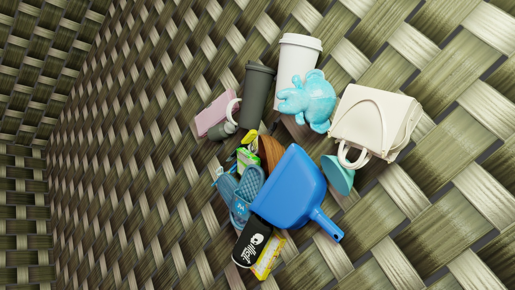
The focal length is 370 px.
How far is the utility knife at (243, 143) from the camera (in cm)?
126.9
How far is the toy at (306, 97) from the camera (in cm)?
101.9
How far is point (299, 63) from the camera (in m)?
1.034
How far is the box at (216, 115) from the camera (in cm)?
142.1
